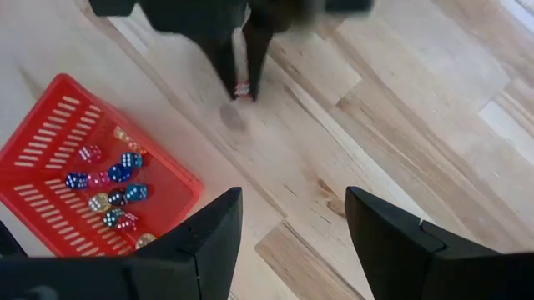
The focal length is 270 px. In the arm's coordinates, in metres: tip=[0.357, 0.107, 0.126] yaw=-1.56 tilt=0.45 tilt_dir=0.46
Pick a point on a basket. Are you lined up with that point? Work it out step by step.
Basket: at (50, 158)
Spot straight below the gripper: (315, 176)
Error right in the picture ≈ -0.244 m
Error up in the picture ≈ 0.014 m
Picture right, in the arm's axes = (cos(yaw), sin(yaw)) = (cos(-1.56), sin(-1.56)) = (0.011, -1.000)
Picture up, in the arm's axes = (-sin(yaw), cos(yaw)) = (1.000, 0.011)
Move = error right × picture right + error up × picture up = -0.244 × (0.011, -1.000) + 0.014 × (1.000, 0.011) = (0.011, 0.244) m
Target = tip + move = (0.357, 0.107) + (0.011, 0.244) = (0.368, 0.351) m
Length of the move = √(0.011² + 0.244²) = 0.244 m
Lined up (within 0.02 m)? 0.244 ≥ 0.02, so no
